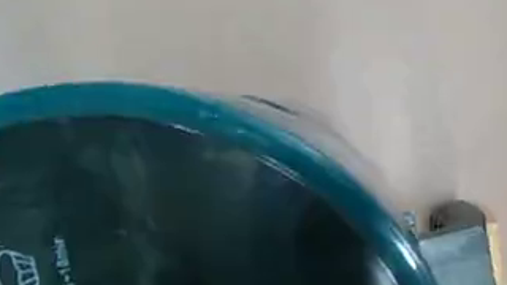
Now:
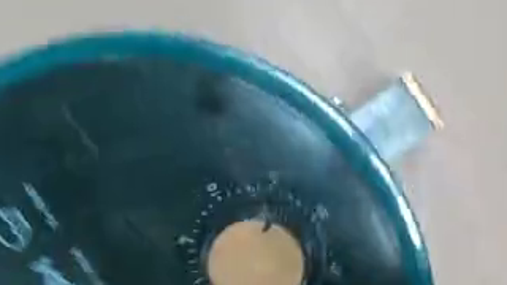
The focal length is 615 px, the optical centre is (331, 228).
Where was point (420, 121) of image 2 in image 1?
[487, 278]
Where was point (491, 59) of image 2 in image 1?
out of view
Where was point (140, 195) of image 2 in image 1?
out of view
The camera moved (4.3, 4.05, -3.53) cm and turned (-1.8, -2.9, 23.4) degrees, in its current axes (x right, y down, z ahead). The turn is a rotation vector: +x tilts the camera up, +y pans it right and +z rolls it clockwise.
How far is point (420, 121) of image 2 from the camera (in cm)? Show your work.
Match in image 1: (487, 278)
Lens distortion: small
With the camera's turn undone = (487, 278) rotated by (1.8, 2.9, -23.4) degrees = (523, 186)
Disparity in x = 523 - 420 = 103 px
Pixels from centre = 523 - 331 = 192 px
Depth = (focal length * move right - pixels from centre * move ahead) / disparity = (615 * 4.3 - 192 * (-3.53)) / 103 = (2644.5 - (-677.76)) / 103 = 3322.26 / 103 = 32.3 cm
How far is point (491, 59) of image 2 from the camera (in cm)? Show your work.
Match in image 1: out of view, so can't triangulate
Depth by eye ≈ 45.7 cm
